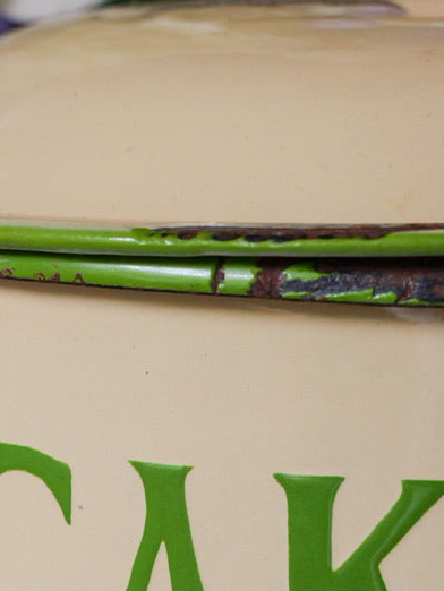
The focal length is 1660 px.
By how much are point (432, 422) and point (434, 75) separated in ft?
0.25

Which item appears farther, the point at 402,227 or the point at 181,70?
the point at 181,70

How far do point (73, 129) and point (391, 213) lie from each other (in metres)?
0.08

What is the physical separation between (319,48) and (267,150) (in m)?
0.03

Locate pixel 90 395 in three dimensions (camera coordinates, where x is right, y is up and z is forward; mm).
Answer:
(-28, -21, 349)

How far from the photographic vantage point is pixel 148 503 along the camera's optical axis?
0.34 m

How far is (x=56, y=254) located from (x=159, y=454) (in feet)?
0.15

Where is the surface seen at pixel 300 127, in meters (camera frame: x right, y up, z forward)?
(0.02, 0.03, 0.35)

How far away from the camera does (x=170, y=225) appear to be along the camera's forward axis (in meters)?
0.33

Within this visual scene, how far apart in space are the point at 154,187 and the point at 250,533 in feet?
0.25

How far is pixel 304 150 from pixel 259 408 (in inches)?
2.1

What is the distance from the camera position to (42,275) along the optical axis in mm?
346

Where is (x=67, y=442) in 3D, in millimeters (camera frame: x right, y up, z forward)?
(-33, -31, 353)

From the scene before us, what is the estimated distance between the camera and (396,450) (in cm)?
33

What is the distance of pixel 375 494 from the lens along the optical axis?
0.33 metres

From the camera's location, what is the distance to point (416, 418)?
326mm

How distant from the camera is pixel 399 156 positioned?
338 mm

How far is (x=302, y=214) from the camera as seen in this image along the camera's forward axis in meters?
0.34

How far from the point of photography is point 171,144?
0.36 metres
